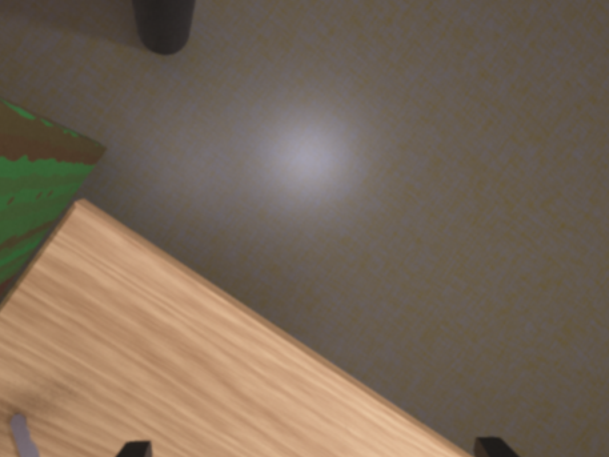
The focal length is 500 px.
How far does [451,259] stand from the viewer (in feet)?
3.50

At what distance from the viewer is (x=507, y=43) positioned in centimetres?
104.5

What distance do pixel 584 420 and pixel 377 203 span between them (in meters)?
0.76

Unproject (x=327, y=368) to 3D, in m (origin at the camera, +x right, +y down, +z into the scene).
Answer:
(0.012, 0.073, 0.258)

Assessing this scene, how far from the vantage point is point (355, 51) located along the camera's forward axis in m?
0.96

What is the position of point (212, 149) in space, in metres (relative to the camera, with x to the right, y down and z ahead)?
(-0.168, -0.142, 0.907)

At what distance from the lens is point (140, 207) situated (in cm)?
88.3

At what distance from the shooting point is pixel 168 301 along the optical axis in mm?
231

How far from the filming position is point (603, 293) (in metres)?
1.18

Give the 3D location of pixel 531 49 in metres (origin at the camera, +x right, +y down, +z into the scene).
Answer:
(0.464, -0.366, 1.062)

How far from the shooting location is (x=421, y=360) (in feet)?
3.52

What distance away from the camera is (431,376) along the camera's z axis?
108.5 centimetres

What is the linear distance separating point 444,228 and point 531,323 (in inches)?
12.44

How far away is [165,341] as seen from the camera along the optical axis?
0.23 meters

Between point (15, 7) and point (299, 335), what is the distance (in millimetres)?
757

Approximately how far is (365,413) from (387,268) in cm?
77.5
